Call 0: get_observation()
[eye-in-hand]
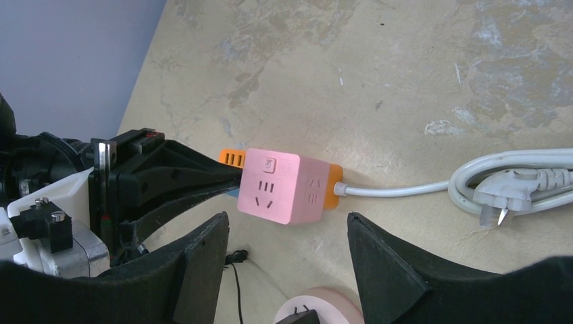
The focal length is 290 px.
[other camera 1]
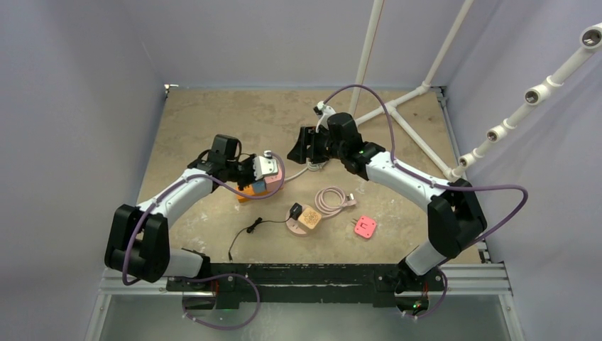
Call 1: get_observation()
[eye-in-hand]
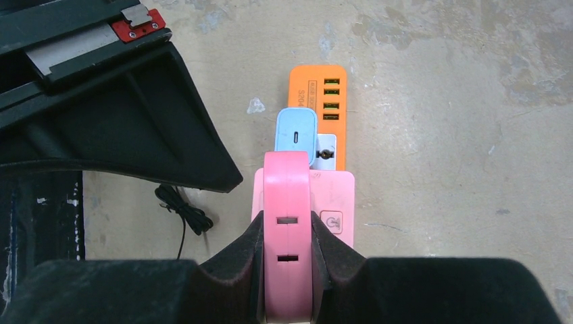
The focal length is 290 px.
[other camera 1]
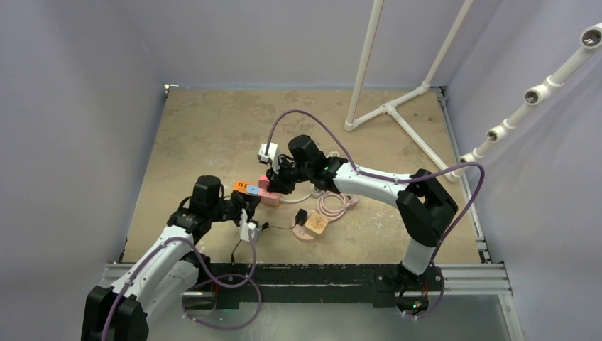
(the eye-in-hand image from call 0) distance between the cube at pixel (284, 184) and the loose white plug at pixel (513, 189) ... 166 millimetres
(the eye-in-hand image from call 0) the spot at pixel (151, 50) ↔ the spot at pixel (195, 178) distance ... 442 millimetres
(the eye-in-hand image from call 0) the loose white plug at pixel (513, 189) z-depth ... 201 millimetres
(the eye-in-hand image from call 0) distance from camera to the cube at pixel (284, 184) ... 245 millimetres
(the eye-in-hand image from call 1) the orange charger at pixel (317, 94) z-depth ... 233 millimetres
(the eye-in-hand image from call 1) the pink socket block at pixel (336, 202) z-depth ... 167 millimetres
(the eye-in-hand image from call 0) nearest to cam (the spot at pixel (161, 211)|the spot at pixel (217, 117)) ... the spot at pixel (161, 211)
